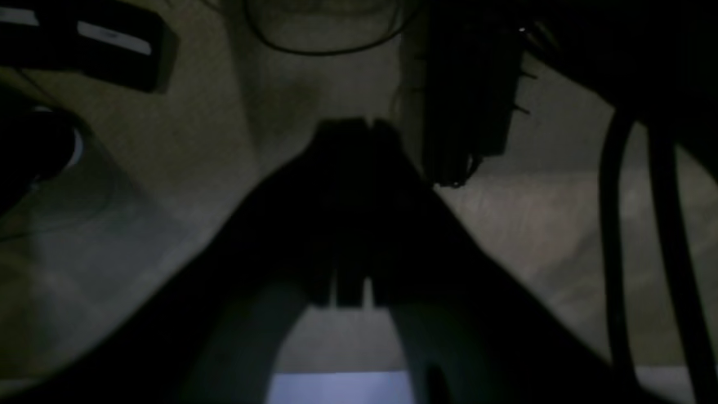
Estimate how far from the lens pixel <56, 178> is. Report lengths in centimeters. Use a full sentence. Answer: Pixel <56, 178> is at a depth of 75.9 centimeters.
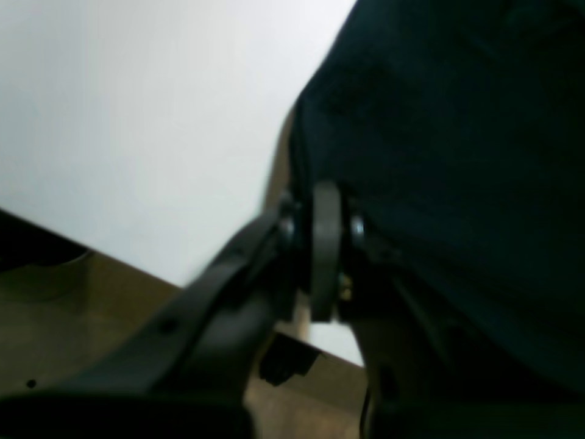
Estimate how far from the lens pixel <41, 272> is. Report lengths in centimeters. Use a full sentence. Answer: Pixel <41, 272> is at a depth of 85.3 centimeters.
